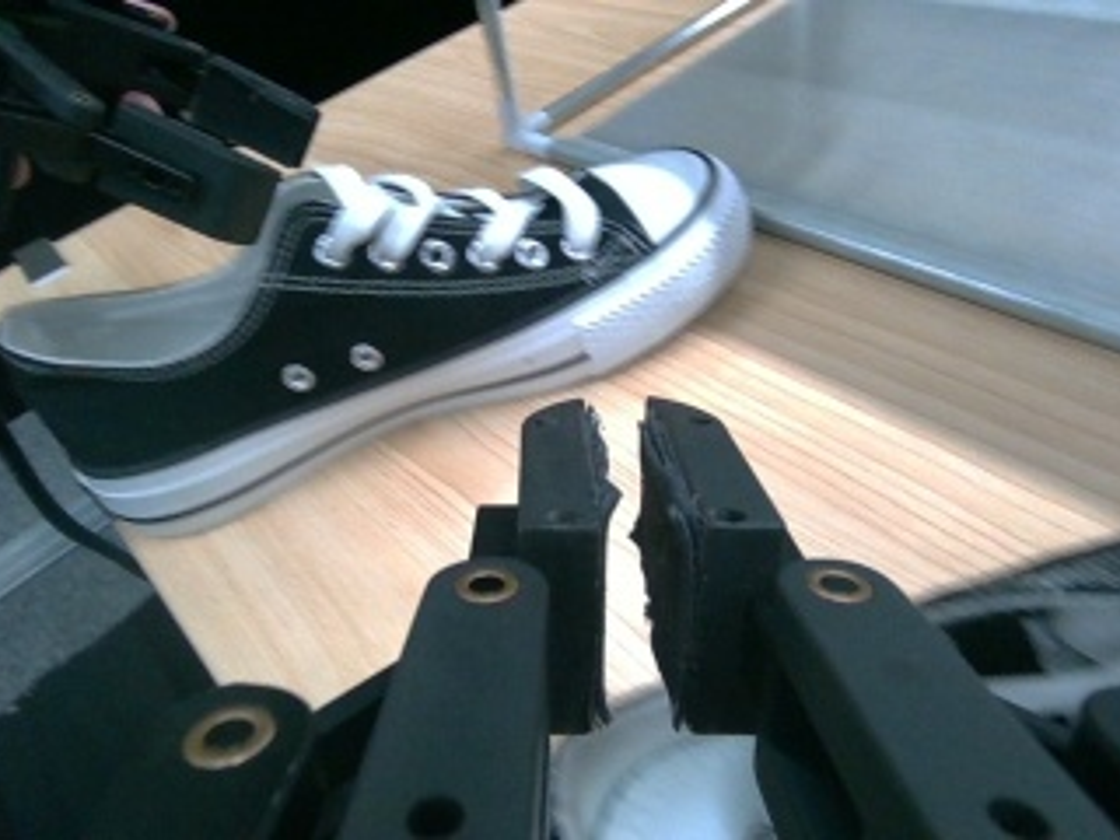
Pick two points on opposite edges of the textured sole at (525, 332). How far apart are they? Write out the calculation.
Actual size ≈ 23.7 cm
Edge pixels: (136, 524), (749, 223)
Size in pixels = √((749 - 136)² + (524 - 223)²) = 683 px
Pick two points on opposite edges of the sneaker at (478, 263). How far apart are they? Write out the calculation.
Actual size ≈ 24.1 cm
Edge pixels: (49, 430), (725, 168)
Size in pixels = √((725 - 49)² + (430 - 168)²) = 725 px
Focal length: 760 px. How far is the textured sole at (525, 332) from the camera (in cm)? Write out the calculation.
Depth = focal length × actual size / size in pixels = 760 × 23.7 / 683 = 26.4 cm
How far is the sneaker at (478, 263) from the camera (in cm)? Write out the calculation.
Depth = focal length × actual size / size in pixels = 760 × 24.1 / 725 = 25.3 cm
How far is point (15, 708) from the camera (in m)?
0.307
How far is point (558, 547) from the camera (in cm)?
7.7
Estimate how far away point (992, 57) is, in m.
0.371
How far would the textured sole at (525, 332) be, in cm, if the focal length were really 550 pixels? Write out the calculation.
Depth = focal length × actual size / size in pixels = 550 × 23.7 / 683 = 19.1 cm
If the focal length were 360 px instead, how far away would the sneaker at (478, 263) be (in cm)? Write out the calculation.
Depth = focal length × actual size / size in pixels = 360 × 24.1 / 725 = 12.0 cm
